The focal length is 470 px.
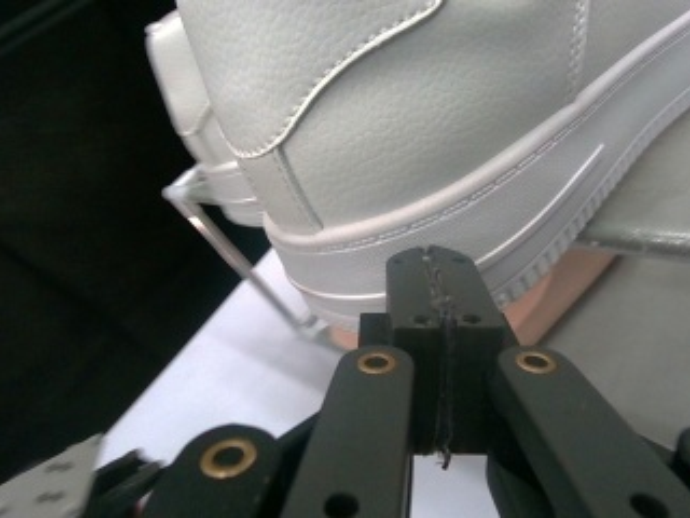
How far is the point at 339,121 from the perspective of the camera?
0.106 metres

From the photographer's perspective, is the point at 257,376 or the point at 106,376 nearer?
the point at 257,376

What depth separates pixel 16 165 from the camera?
1.086m

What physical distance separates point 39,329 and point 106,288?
164 mm

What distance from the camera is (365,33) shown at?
0.094 m

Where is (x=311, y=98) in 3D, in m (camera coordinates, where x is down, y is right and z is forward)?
(-0.035, -0.007, 0.103)

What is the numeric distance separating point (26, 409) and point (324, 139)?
132.1cm

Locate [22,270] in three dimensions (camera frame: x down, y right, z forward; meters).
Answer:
(0.027, -0.727, 1.120)

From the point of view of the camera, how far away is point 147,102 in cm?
121.7

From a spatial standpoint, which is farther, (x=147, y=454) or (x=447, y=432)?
(x=147, y=454)

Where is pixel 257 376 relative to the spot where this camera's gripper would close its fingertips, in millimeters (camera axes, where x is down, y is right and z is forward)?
(108, -104, 362)

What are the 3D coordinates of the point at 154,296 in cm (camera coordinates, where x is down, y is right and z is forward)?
(10.1, -50.6, 129.5)

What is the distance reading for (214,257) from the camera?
4.518 feet

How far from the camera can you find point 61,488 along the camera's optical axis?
30.3 centimetres

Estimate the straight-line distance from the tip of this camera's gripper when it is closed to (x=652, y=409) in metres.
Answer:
0.234

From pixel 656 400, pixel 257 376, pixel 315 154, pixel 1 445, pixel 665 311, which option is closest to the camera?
pixel 315 154

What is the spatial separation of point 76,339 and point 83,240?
0.244 metres

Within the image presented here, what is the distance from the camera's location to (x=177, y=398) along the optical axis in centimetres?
51.9

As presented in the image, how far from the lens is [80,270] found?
1186 millimetres

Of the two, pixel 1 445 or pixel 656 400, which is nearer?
pixel 656 400

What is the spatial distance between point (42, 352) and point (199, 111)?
1.183 meters

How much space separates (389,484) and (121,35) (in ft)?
4.453

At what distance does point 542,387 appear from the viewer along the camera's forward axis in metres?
0.064

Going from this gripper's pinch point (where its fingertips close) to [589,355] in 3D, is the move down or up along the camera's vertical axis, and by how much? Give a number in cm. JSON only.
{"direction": "down", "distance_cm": 5.7}

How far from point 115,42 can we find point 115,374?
824 millimetres

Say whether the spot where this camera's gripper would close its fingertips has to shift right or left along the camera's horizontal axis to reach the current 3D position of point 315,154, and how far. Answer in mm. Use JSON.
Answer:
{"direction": "left", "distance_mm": 25}

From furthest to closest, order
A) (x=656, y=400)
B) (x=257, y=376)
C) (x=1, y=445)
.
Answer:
(x=1, y=445) → (x=257, y=376) → (x=656, y=400)
